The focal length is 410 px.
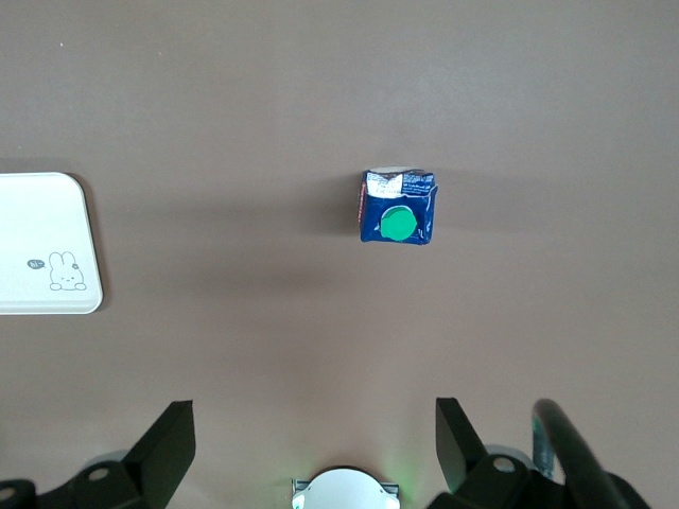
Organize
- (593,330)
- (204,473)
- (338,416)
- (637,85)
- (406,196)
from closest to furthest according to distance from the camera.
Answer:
(406,196), (637,85), (593,330), (338,416), (204,473)

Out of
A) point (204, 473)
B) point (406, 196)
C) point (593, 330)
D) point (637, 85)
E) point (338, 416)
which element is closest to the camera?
point (406, 196)

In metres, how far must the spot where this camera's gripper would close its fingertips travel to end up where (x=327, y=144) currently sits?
0.450

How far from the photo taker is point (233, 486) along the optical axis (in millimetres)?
730

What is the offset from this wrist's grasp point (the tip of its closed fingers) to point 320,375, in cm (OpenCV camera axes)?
(-2.3, 13.2, 49.4)

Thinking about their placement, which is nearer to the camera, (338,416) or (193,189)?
(193,189)

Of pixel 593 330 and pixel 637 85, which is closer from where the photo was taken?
pixel 637 85

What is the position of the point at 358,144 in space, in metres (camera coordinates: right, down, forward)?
(0.022, -0.152, 0.559)

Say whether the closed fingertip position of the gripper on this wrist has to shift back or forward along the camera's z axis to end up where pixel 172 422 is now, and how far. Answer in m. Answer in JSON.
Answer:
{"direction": "back", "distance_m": 0.032}

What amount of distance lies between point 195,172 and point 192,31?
182mm

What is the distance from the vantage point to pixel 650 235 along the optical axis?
568mm

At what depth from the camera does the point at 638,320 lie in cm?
60.2

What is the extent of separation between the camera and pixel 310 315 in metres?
0.630

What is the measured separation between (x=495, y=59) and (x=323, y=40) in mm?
223

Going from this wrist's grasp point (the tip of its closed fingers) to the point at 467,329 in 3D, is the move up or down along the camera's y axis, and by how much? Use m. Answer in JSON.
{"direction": "down", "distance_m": 0.051}

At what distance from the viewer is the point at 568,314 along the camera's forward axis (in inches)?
23.87

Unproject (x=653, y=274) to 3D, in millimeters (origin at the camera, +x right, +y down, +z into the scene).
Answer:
(446, 26, 583)

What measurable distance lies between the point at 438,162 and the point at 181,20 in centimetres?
38.5

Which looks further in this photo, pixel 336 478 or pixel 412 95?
pixel 336 478

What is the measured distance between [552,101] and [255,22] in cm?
39.8

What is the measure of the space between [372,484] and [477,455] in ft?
2.207

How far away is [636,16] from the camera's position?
498 mm

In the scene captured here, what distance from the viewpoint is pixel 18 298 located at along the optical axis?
0.645 m

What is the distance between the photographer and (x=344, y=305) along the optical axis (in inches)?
24.53

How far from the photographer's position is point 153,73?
0.548m

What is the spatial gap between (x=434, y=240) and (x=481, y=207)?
0.257ft

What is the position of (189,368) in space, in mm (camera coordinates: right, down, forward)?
(-249, 184, 668)
